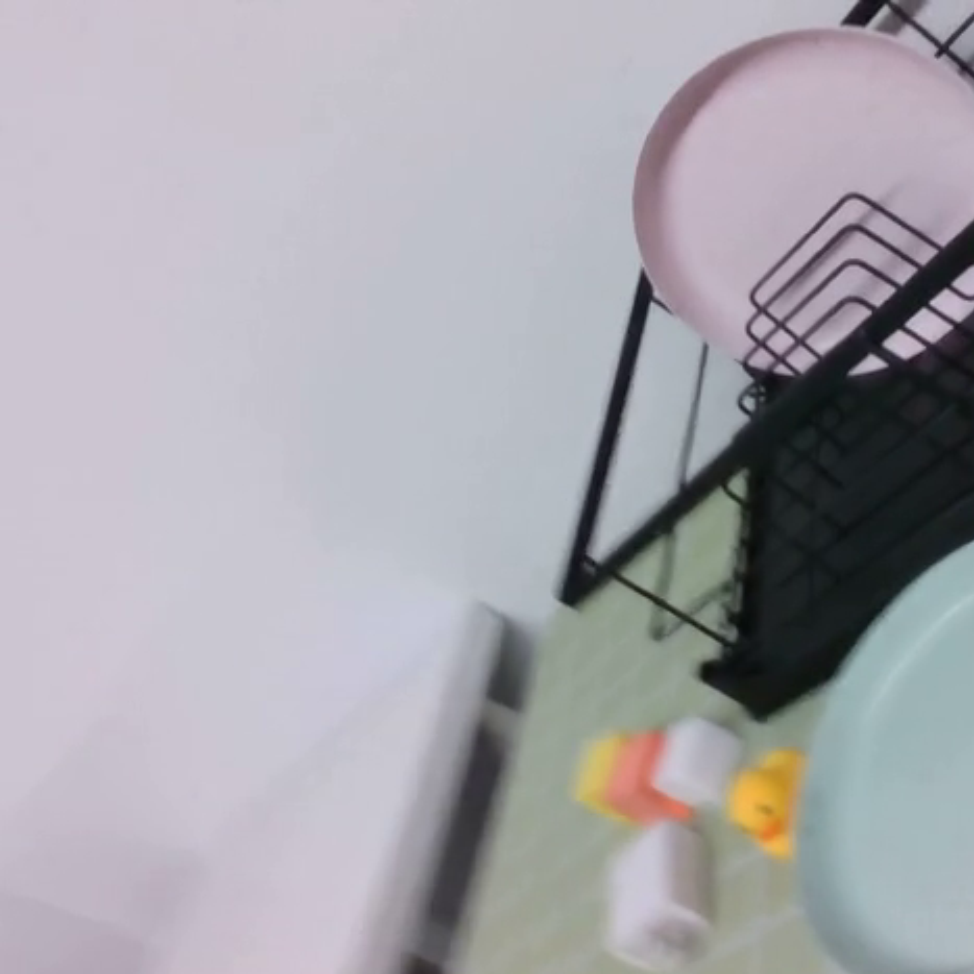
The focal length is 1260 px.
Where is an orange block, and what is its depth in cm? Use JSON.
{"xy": [632, 793], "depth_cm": 65.0}
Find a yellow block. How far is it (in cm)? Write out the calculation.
Position in the image: (599, 751)
Edge pixels: (599, 811), (601, 739)
Apparent span = sqrt((601 - 599)^2 + (811 - 739)^2) = 72 px
True span ≈ 3.9 cm
Distance from the camera = focal length * true span / apparent span = 1260 * 3.9 / 72 = 68.2 cm
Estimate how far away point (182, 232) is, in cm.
82.9
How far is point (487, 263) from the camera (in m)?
0.820
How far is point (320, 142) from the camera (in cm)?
77.1
